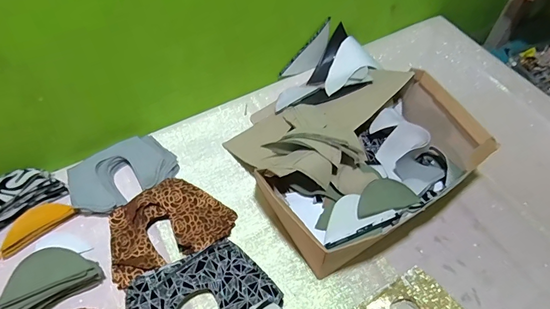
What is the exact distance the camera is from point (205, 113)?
2.355 feet

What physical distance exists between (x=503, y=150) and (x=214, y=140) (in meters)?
0.549

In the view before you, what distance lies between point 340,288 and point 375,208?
0.133 m

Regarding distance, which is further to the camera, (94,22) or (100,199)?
(100,199)

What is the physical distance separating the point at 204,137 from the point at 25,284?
13.75 inches

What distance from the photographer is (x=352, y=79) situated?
70.0 centimetres

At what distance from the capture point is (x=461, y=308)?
0.505 m

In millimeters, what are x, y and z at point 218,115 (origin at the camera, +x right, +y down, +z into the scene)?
(-110, -77, 715)

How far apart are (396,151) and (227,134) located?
0.304 m

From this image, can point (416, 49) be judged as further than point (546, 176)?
Yes

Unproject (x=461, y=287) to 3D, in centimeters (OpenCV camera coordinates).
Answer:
(27.0, 19.3, 53.0)

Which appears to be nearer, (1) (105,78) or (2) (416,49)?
(1) (105,78)

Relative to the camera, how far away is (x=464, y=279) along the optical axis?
53.6cm

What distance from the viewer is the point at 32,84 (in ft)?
1.657

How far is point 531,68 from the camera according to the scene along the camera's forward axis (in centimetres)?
88.9

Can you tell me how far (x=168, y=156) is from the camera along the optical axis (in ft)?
2.068

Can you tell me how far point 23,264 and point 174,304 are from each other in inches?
8.19

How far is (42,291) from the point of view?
48.9cm

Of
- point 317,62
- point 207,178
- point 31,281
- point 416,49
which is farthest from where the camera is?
point 416,49

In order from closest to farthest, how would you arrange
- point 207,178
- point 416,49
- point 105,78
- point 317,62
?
point 105,78 < point 207,178 < point 317,62 < point 416,49

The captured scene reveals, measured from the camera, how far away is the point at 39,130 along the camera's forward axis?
57.1 centimetres

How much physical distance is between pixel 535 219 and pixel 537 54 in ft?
1.721

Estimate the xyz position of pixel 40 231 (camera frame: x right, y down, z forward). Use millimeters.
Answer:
(-367, 121, 570)
